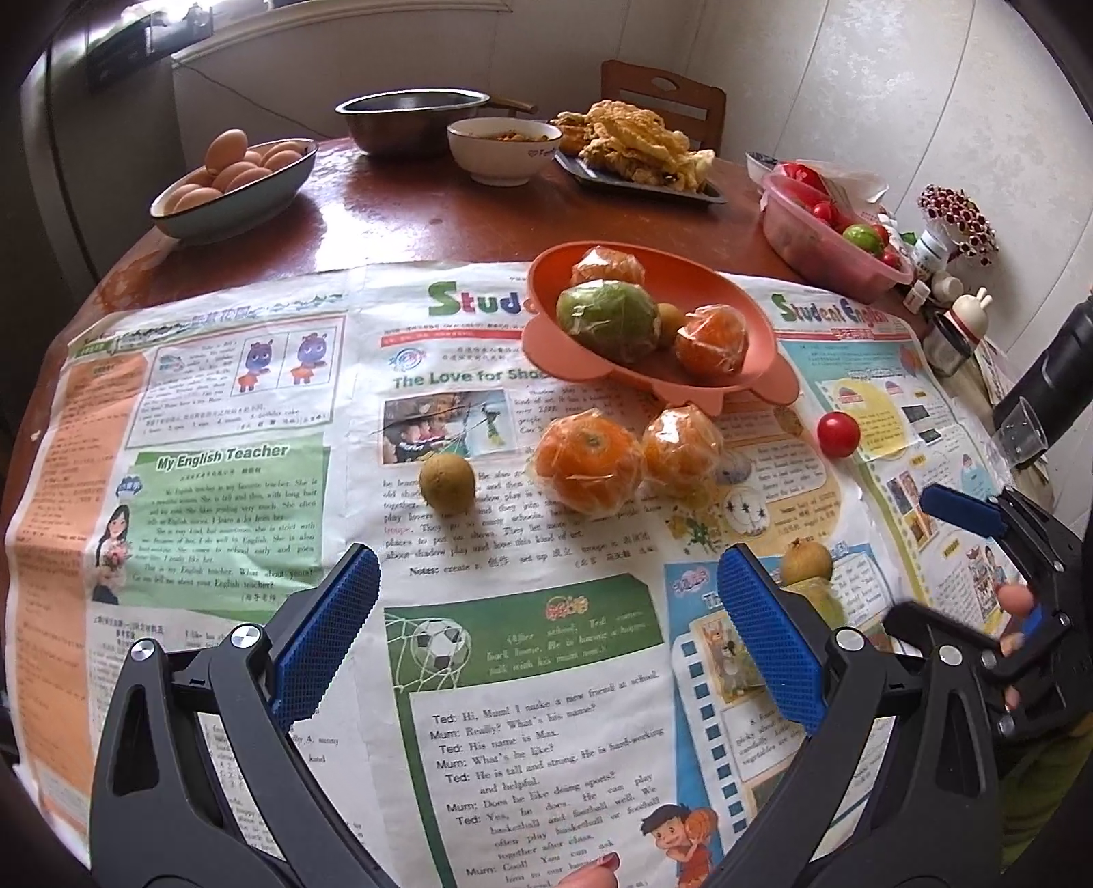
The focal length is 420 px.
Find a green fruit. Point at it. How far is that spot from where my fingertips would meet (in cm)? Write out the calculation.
Where the fingertips would meet: pixel (544, 547), depth ≈ 13.1 cm
Green fruit: pixel (613, 319), depth ≈ 19.1 cm
Ahead = object depth - fingertip depth = 19.1 - 13.1 = 6.0 cm
Right of the fingertips ≈ 3.2 cm
Down from the fingertips ≈ -9.0 cm
Distance = √(ahead² + right² + down²) = √(6.0² + 3.2² + (-9.0)²) = 11.3 cm
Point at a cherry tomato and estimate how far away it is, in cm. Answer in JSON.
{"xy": [837, 429], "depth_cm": 20.5}
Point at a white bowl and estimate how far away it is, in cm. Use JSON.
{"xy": [491, 161], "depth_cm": 32.4}
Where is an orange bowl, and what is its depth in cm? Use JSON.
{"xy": [681, 282], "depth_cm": 26.8}
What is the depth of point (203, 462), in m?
0.15
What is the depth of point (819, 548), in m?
0.15
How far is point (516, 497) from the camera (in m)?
0.17
